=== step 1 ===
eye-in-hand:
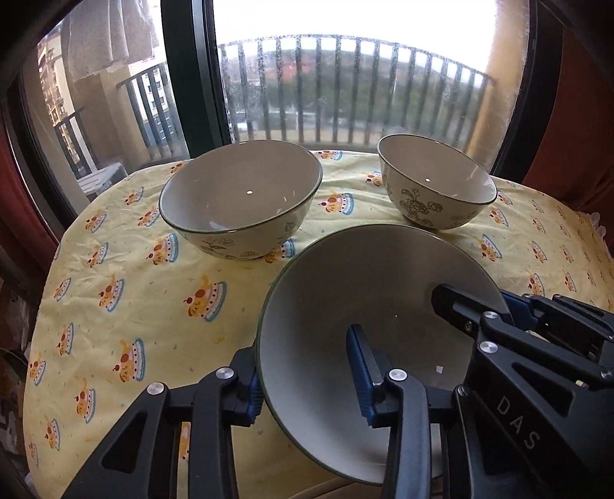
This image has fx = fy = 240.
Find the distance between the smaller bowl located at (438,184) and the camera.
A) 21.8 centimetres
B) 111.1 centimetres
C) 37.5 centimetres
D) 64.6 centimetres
A)

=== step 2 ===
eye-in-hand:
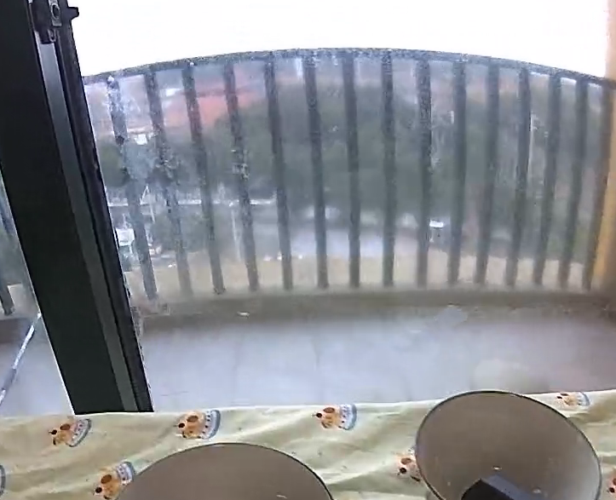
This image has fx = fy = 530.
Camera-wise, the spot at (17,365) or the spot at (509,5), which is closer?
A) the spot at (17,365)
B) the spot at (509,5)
B)

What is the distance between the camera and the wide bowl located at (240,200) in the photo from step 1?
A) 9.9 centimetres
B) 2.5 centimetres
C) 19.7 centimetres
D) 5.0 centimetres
C)

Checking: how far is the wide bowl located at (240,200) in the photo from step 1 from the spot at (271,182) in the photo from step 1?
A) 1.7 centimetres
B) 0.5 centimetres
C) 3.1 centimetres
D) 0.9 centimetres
C)

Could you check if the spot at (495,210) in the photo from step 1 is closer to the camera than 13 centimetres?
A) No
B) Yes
A)

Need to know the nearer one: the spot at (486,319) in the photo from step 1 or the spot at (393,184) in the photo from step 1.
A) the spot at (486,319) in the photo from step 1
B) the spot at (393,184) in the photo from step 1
A)

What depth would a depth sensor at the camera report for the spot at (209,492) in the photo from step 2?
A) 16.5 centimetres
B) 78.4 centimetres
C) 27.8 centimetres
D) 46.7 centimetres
C)

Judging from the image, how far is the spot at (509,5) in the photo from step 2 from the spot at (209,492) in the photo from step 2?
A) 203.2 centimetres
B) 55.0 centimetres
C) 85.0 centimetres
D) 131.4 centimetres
B)

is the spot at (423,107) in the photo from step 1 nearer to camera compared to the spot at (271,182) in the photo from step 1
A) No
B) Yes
A)

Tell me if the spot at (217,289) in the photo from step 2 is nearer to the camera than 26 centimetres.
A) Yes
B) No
B)

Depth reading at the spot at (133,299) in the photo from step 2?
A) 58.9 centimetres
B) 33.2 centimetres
A)

